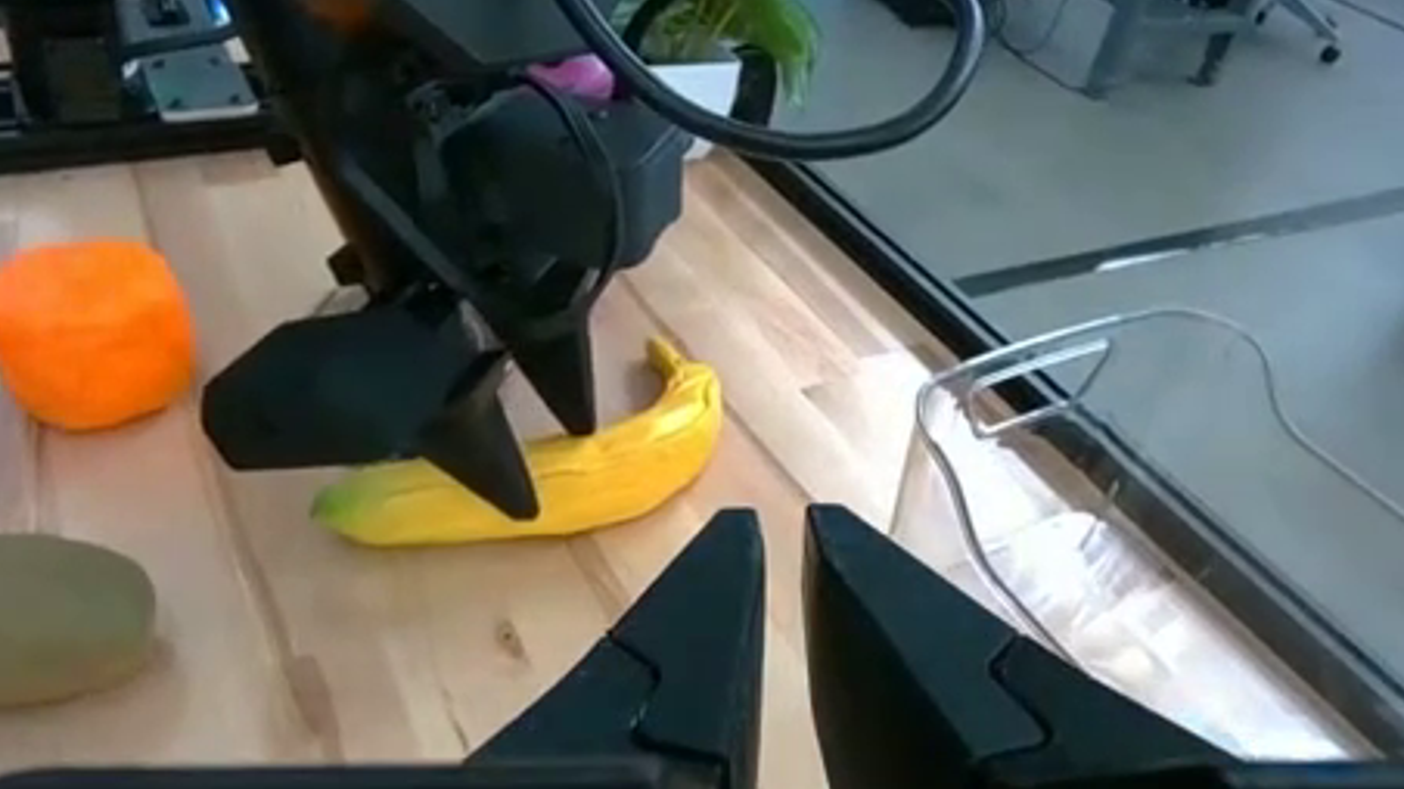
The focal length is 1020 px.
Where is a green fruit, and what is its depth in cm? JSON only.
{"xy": [10, 616], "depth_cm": 28.7}
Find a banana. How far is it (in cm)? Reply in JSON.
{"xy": [610, 473], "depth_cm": 38.3}
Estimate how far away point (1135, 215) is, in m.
2.605
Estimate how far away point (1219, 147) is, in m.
3.048
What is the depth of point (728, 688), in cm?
6.7
